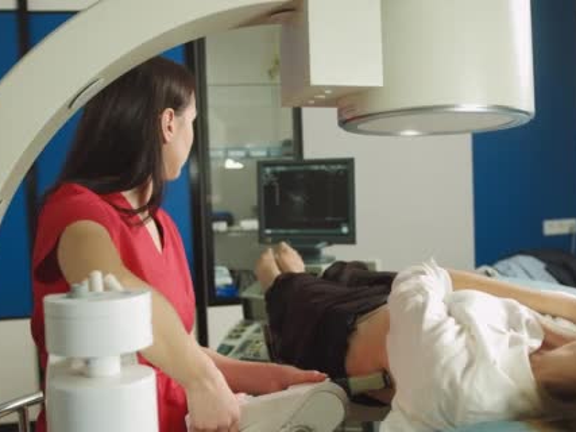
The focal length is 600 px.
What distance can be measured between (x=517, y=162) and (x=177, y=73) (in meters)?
3.08

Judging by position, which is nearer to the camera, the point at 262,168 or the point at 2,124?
the point at 2,124

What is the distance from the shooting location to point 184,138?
105 centimetres

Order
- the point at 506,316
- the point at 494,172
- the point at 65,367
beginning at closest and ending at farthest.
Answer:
the point at 65,367 < the point at 506,316 < the point at 494,172

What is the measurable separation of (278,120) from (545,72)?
1.67 meters

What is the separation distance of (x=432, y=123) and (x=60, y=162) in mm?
2794

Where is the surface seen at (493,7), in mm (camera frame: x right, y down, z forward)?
(242, -245, 705)

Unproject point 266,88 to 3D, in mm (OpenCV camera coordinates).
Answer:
(-130, -774, 3673)

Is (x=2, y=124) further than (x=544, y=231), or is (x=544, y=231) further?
(x=544, y=231)

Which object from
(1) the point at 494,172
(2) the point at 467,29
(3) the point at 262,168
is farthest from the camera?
(1) the point at 494,172

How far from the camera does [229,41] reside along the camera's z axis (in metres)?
3.61

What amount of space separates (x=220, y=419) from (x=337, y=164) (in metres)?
2.15

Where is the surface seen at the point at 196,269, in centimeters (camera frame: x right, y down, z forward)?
(-51, 30, 339)

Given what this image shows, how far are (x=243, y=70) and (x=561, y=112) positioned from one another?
1981mm

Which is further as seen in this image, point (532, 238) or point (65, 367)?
point (532, 238)

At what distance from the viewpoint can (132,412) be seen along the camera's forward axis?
49cm

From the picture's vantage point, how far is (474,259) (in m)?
3.61

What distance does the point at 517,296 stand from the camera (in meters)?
1.51

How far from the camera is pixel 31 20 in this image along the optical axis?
10.3ft

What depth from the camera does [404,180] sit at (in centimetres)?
351

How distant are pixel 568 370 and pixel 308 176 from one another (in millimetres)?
1831

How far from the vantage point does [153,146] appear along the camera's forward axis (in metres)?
1.00

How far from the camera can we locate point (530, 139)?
3691mm
